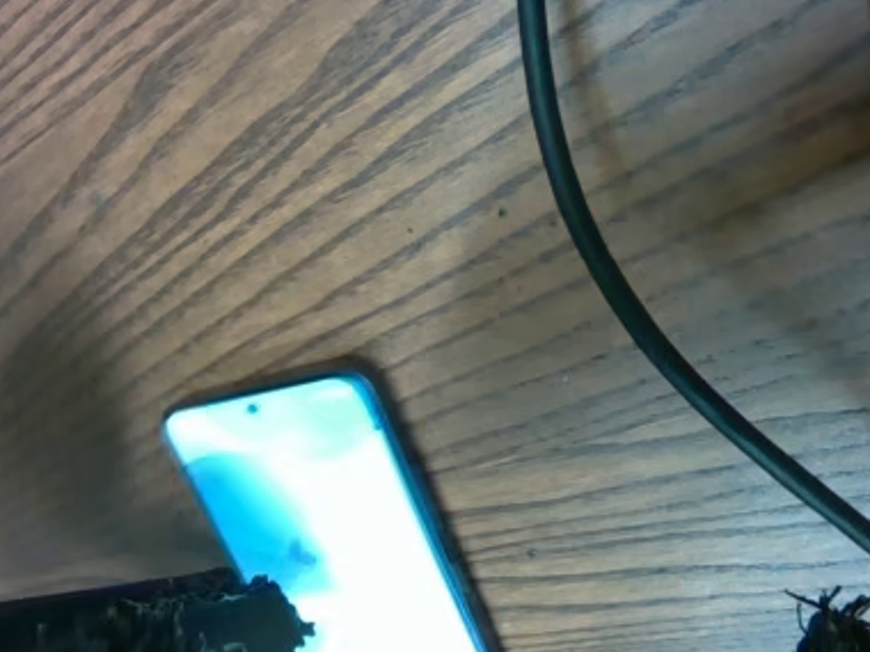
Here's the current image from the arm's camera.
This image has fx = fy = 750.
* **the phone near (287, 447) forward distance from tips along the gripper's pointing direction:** 4 in
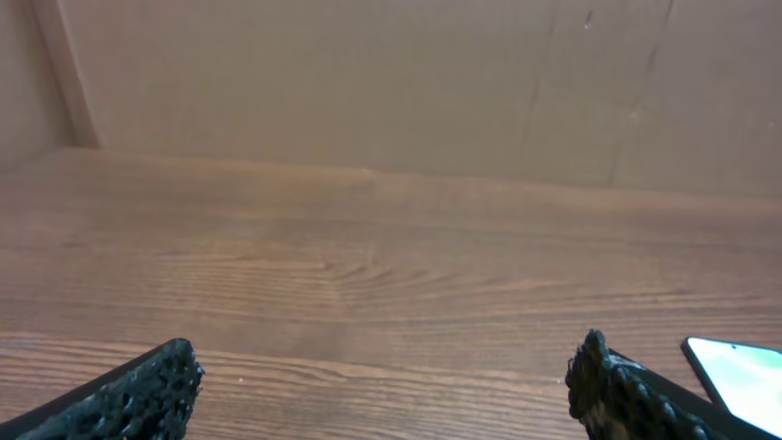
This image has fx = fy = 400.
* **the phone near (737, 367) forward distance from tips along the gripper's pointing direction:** 6 in
